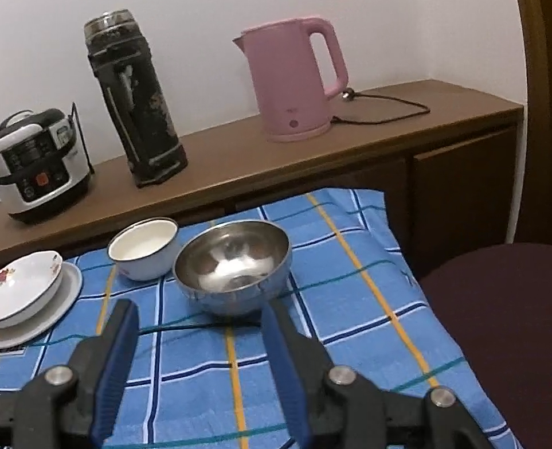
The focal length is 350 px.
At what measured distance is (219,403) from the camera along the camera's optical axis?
0.881ft

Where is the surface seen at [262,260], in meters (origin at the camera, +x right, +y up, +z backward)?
(-0.014, -0.040, -0.394)

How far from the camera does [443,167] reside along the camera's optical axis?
629 millimetres

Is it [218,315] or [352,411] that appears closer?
[352,411]

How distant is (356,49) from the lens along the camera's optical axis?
34.89 inches

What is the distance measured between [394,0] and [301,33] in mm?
501

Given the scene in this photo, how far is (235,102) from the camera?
2.896 feet

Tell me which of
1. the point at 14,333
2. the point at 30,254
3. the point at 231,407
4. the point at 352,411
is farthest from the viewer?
the point at 30,254

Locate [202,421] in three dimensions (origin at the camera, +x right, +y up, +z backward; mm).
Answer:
(-53, -163, -253)

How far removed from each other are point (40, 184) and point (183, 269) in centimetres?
40.6

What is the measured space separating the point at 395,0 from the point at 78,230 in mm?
1021

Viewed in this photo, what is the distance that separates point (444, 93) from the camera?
789mm

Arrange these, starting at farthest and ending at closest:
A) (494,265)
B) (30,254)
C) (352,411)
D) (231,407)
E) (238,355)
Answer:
(494,265) > (30,254) > (238,355) > (231,407) > (352,411)

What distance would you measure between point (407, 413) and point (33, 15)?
40.74 inches

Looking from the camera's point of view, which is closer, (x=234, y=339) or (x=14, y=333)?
(x=234, y=339)

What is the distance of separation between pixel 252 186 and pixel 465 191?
0.467 meters

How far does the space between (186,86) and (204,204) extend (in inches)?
17.06

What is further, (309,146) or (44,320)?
(309,146)

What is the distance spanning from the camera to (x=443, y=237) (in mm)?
715

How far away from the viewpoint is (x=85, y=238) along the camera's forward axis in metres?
0.540

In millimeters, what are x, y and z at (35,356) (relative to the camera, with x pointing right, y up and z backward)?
(-283, -167, -331)

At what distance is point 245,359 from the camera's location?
312mm

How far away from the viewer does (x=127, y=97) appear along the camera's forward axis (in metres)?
0.531
